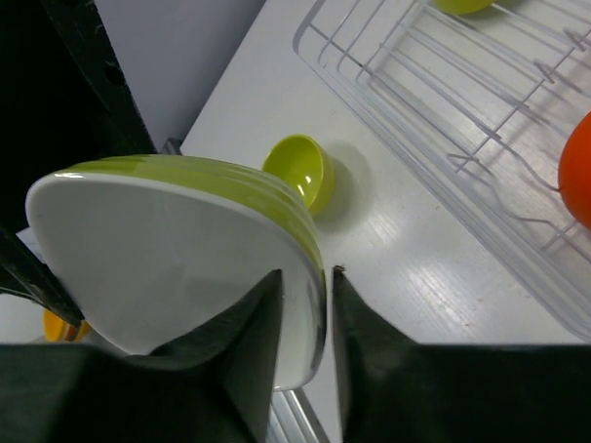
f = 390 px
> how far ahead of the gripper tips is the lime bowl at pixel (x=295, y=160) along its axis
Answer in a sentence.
For the fingertips to be even with the lime bowl at pixel (x=295, y=160), the arm must advance 32.2 cm.
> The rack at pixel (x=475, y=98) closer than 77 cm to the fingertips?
yep
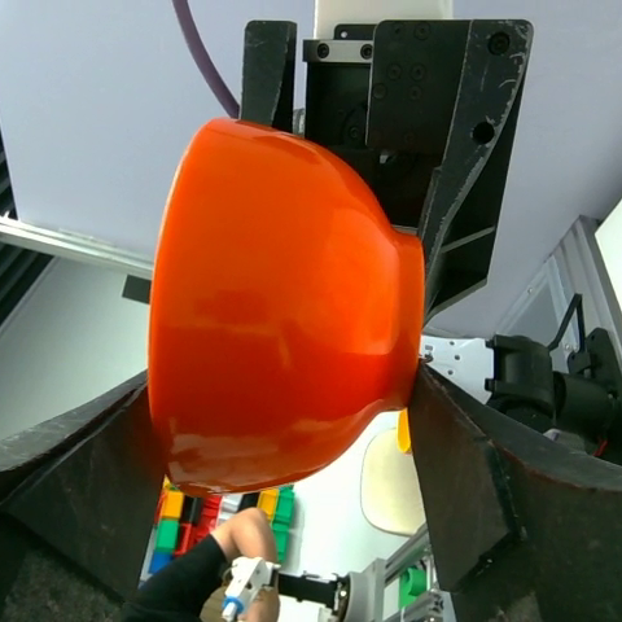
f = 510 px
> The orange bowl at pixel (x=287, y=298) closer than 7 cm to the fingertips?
yep
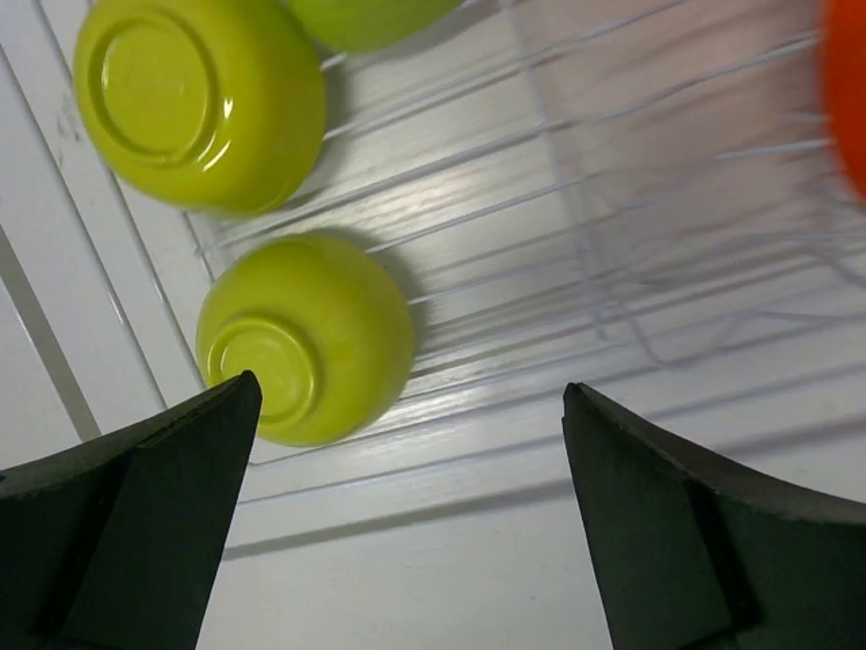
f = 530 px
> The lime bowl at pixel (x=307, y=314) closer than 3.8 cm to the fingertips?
nope
